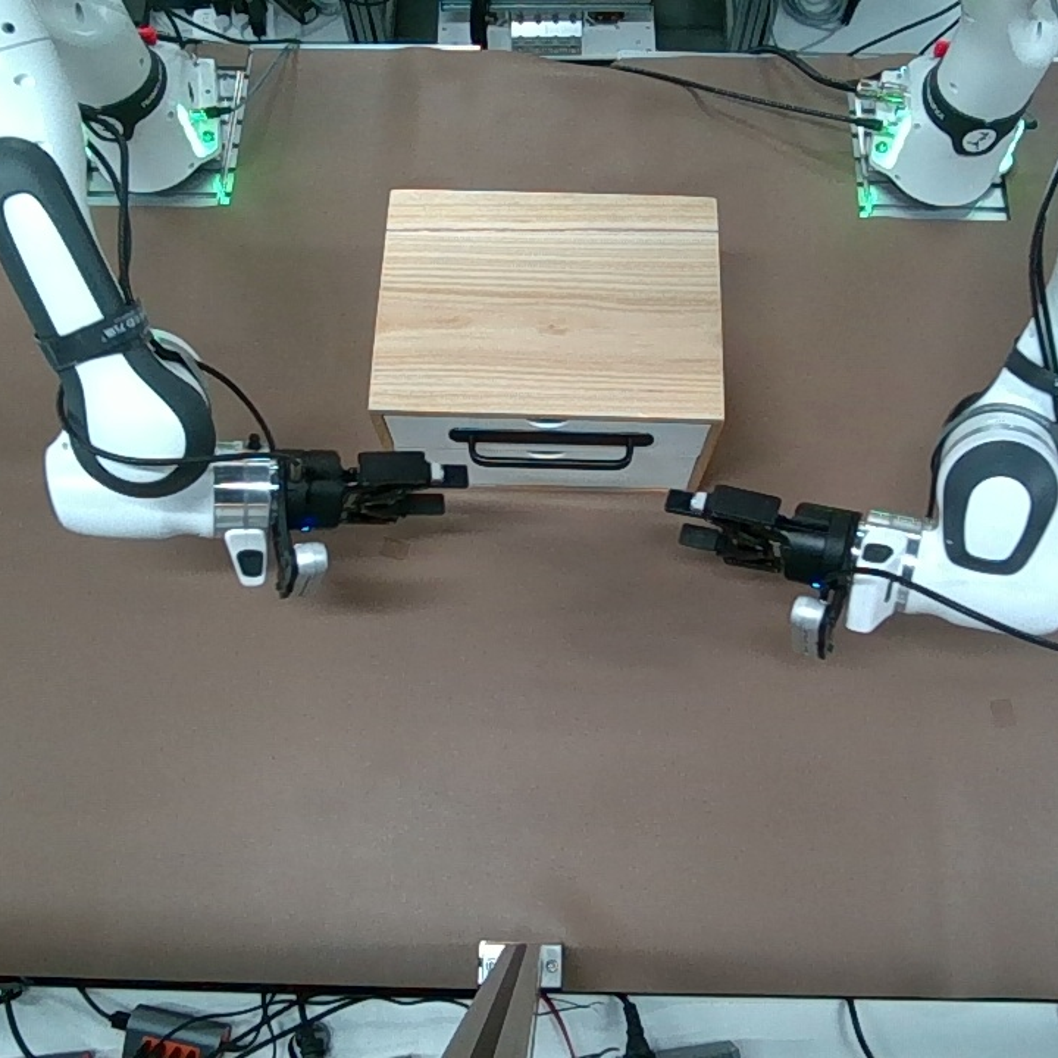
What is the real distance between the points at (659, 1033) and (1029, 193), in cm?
111.9
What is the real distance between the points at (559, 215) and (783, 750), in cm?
61.8
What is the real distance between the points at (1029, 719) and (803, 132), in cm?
80.8
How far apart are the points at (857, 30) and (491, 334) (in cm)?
178.7
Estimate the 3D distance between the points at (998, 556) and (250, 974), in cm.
80.9
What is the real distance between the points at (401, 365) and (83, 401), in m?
0.335
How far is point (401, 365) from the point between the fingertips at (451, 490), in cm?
13.3
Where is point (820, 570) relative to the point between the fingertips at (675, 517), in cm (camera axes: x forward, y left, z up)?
-7.7, -11.8, -4.8
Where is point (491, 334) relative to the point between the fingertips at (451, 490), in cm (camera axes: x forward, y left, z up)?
1.8, -3.8, 15.6
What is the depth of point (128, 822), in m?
1.014
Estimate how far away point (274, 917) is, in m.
0.982
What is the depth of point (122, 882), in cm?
99.1
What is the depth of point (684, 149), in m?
1.283
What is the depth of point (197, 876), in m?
0.995
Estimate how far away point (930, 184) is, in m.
1.234
